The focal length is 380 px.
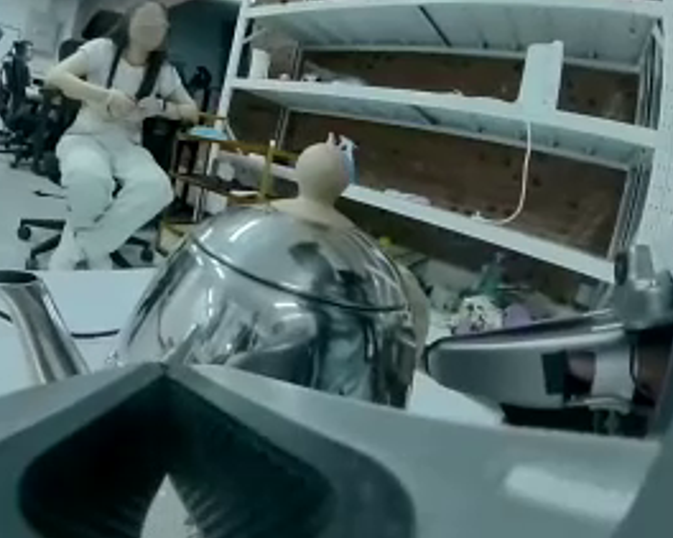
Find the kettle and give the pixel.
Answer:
[284,299]

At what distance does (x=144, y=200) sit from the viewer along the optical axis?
1.171 m

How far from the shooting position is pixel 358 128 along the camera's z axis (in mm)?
2223

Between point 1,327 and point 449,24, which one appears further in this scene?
point 449,24

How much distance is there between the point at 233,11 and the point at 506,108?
1799mm

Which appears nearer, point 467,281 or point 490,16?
point 490,16

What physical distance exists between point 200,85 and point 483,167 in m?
1.809

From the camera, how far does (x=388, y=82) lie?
2.086m

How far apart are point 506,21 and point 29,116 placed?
11.184ft

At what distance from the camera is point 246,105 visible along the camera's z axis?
253.0 cm

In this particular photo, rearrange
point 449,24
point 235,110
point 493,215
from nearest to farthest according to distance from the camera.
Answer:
point 449,24 → point 493,215 → point 235,110

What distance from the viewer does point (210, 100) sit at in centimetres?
236.7

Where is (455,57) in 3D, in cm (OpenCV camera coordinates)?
(67.3, -102.2, 190.8)

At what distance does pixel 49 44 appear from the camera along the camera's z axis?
3.282m

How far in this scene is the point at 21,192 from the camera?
1848 millimetres

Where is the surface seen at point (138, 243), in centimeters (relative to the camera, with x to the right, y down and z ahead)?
(-87.2, -9.1, 159.8)

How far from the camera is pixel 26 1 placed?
282.2 centimetres

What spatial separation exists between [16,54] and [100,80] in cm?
277.7
